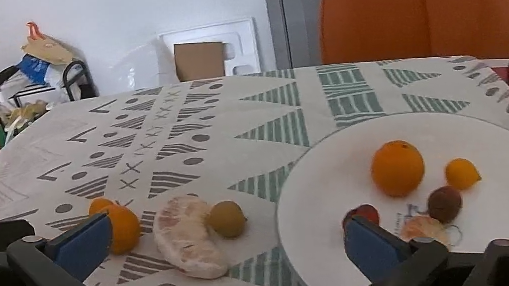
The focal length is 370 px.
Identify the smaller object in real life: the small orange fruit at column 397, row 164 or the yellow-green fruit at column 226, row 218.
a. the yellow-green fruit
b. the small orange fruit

a

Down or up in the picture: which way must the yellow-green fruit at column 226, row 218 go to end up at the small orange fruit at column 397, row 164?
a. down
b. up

b

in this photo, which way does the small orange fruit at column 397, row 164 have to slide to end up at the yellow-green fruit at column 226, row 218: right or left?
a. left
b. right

a

